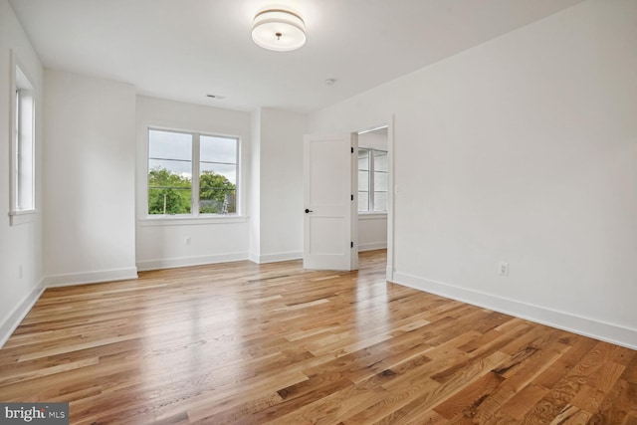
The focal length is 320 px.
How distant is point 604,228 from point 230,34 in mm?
3497

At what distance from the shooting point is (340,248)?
4910 mm

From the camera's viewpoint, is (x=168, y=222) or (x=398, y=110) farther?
(x=168, y=222)

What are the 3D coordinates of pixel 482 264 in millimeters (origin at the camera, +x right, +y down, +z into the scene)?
(1630, 515, 3176)

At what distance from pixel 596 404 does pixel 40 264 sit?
504 centimetres

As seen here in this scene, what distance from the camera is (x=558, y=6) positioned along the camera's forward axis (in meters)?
2.52

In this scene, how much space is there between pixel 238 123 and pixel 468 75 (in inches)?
147

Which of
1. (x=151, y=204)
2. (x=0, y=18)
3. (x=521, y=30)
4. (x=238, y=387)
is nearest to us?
(x=238, y=387)

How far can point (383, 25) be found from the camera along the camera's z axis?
2.79 metres

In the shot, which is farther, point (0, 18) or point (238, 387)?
point (0, 18)

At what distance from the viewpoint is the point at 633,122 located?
7.43 ft

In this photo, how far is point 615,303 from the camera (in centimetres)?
236

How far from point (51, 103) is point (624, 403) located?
18.7 feet

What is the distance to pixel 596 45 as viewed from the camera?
2.42 meters

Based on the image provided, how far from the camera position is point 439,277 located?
11.7 feet

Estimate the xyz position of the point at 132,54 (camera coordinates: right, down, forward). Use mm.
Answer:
(-1960, -1671, 3369)

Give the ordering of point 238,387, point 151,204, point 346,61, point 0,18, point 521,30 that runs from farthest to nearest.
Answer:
point 151,204 > point 346,61 > point 521,30 > point 0,18 > point 238,387

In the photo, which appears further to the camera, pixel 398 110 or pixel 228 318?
pixel 398 110

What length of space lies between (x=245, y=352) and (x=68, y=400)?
3.13ft

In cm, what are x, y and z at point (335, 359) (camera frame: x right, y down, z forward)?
(11, 96, 209)

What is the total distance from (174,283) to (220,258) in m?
1.39

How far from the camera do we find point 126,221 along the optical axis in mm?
4250

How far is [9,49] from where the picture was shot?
255 cm
